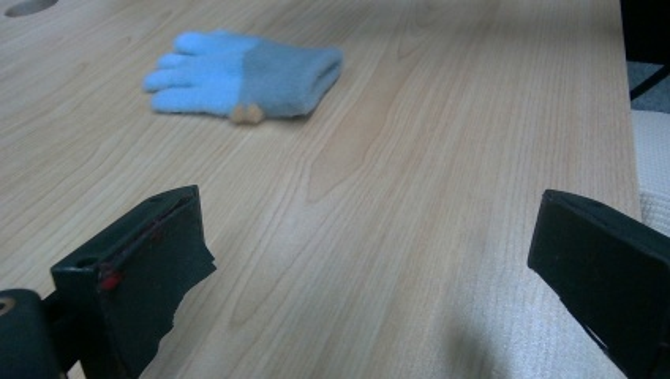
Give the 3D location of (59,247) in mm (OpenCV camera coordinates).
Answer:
(-120, 25, 149)

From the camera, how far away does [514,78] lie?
7.97 inches

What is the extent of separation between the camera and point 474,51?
225 mm

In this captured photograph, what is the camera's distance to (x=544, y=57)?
215mm

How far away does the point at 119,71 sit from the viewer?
0.25 m

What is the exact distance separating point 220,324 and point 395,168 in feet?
0.33

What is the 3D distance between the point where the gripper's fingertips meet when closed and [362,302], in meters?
0.03

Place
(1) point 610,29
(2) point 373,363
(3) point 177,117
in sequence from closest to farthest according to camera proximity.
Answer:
(2) point 373,363 → (3) point 177,117 → (1) point 610,29

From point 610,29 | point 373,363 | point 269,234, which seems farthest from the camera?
point 610,29

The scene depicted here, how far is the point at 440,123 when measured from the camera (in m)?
0.18

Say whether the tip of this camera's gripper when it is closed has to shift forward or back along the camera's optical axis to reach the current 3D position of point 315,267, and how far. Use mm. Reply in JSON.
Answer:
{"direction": "forward", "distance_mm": 19}

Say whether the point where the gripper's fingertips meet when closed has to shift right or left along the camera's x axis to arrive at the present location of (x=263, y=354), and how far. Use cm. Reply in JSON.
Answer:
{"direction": "left", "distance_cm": 3.3}

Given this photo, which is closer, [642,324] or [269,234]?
[642,324]

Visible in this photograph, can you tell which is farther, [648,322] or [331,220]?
[331,220]

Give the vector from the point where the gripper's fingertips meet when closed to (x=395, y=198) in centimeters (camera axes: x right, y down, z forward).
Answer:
(1.7, -0.4, 3.8)

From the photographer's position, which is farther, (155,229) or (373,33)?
(373,33)

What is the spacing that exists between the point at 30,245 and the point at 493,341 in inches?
7.56

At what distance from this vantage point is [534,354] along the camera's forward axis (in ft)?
0.35

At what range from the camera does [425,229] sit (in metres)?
0.14

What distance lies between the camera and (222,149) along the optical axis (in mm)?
181

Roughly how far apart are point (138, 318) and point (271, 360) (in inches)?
2.38

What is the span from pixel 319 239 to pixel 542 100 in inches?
5.79

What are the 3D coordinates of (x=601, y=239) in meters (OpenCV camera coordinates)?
(0.054, 0.010, 0.069)

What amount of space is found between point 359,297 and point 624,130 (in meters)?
0.16

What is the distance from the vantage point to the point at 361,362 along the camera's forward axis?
0.360 ft

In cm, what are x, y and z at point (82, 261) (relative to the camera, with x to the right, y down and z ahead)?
(-4.2, 1.2, 5.6)

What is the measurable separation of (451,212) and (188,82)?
17.2cm
